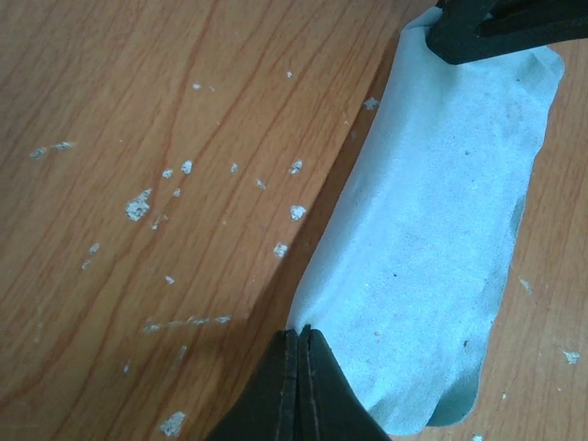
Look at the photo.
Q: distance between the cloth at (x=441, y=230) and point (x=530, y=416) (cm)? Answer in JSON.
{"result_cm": 6.9}
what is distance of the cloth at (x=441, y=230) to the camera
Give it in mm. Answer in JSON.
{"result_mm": 116}
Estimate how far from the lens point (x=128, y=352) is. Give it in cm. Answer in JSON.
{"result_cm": 9.0}
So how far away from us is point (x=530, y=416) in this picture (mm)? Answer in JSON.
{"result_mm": 118}
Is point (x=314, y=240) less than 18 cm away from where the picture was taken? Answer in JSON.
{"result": true}
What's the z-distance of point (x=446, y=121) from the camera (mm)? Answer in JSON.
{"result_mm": 122}
